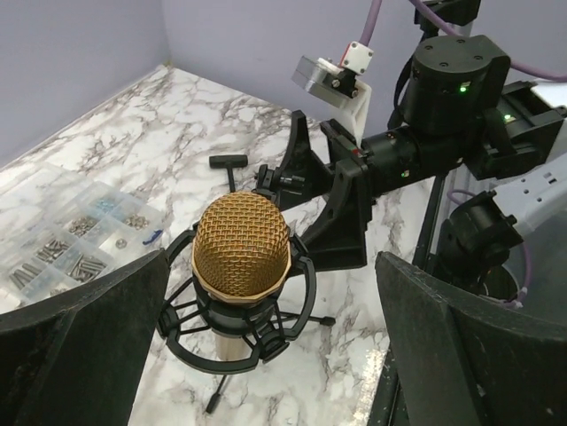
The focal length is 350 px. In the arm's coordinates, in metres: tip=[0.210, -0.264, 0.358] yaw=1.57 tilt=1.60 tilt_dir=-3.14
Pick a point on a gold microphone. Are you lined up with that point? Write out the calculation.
Gold microphone: pixel (241, 256)
Going straight down, the gripper lands at: (265, 307)
Error right in the picture ≈ -0.013 m
Error up in the picture ≈ 0.002 m
Picture right, in the arm's axes = (cos(yaw), sin(yaw)) = (cos(1.57), sin(1.57)) = (0.001, 1.000)
Picture up, in the arm's axes = (-sin(yaw), cos(yaw)) = (-1.000, 0.001)
Move = error right × picture right + error up × picture up = -0.013 × (0.001, 1.000) + 0.002 × (-1.000, 0.001) = (-0.002, -0.013) m
Goal = tip + move = (0.210, -0.264) + (-0.002, -0.013) = (0.208, -0.277) m
Distance to move = √((-0.002)² + (-0.013)²) = 0.013 m
Lined up (within 0.02 m)? 0.013 < 0.02, so yes
